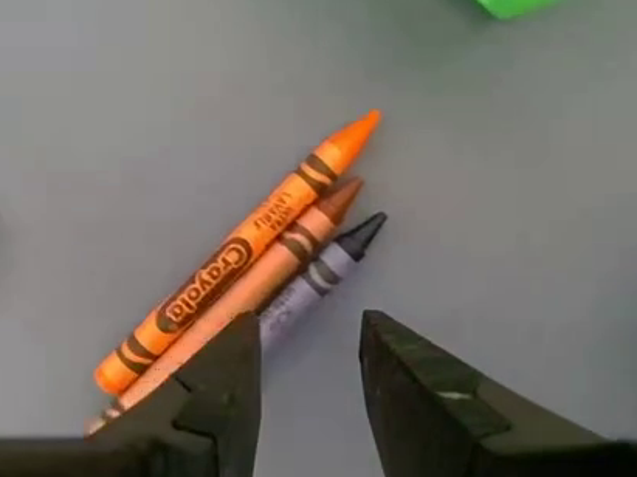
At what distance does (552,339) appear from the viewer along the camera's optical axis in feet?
0.441

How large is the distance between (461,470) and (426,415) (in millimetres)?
11

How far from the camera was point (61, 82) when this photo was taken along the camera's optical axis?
0.121 m

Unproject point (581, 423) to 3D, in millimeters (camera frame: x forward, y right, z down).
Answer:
(136, 68, 48)

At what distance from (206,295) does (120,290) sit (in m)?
0.025

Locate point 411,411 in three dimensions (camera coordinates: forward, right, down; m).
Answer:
(0.082, 0.015, 0.028)

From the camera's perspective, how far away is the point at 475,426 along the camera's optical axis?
0.063m

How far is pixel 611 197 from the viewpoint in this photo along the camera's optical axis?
0.135 m

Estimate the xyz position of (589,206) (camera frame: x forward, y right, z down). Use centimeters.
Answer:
(13.4, 6.8, -0.8)

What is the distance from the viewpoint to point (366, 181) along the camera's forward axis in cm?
12.9

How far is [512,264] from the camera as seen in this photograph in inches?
5.23

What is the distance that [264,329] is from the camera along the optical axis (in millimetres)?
121

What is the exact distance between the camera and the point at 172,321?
116 mm

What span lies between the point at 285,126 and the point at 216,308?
0.158ft

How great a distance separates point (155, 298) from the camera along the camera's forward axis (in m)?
0.124
